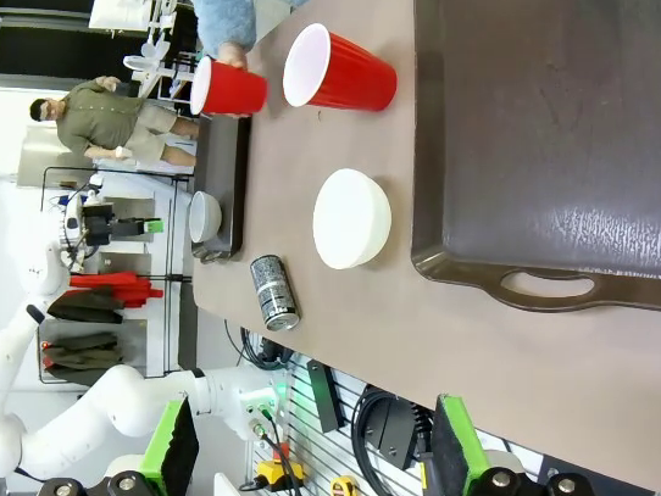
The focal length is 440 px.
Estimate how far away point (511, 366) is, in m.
0.35
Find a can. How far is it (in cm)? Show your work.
Location: (270, 279)
Edge pixels: (263, 256), (285, 329)
Apparent size = sqrt((285 - 263)^2 + (329 - 256)^2) = 76 px
True size: about 11.8 cm
Distance = focal length * true size / apparent size = 440 * 11.8 / 76 = 68.3 cm
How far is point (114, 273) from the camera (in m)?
3.58
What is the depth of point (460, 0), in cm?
37.4
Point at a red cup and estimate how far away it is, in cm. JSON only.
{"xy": [332, 72], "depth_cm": 41.6}
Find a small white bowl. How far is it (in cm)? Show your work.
Location: (351, 221)
Edge pixels: (352, 170), (352, 266)
Apparent size = 266 - 170 = 96 px
True size: about 10.4 cm
Distance = focal length * true size / apparent size = 440 * 10.4 / 96 = 47.7 cm
